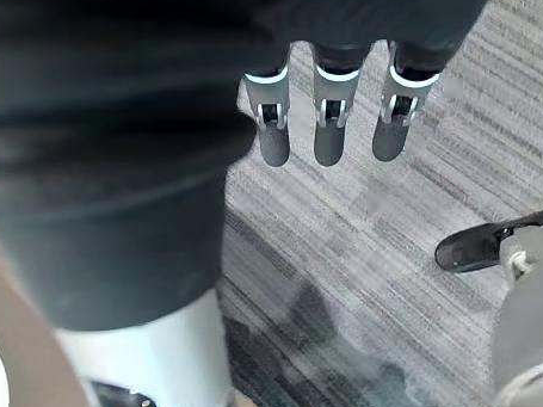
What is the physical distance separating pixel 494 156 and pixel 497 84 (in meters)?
0.106

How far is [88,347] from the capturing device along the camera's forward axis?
0.063 meters

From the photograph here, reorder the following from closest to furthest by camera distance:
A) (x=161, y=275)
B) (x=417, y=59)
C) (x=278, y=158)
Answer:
(x=161, y=275), (x=417, y=59), (x=278, y=158)

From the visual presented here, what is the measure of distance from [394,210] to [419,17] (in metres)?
0.544

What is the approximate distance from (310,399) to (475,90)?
0.585m

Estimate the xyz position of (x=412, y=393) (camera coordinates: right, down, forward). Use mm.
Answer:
(235, 317, 555)

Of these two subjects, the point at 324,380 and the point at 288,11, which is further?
the point at 324,380

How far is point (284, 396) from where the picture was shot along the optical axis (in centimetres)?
64.5

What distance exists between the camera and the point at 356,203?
2.005 feet

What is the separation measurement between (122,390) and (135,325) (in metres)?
0.014

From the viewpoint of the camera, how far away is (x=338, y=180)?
24.56 inches

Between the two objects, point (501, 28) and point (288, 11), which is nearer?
point (288, 11)

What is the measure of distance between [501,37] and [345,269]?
0.421m

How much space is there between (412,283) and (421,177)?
0.174m

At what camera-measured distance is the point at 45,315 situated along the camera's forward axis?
0.062 meters

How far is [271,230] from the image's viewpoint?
671 mm

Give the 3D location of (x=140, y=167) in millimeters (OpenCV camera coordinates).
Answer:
(-19, -5, 54)

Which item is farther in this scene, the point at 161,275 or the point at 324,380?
the point at 324,380

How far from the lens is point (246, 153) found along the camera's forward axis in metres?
0.066

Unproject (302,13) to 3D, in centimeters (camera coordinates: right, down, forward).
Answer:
(0.5, -3.2, 6.5)

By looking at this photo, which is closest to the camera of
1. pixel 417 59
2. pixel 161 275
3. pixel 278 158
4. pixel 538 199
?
pixel 161 275

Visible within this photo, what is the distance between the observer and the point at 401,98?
0.140 meters

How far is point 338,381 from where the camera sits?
23.78 inches
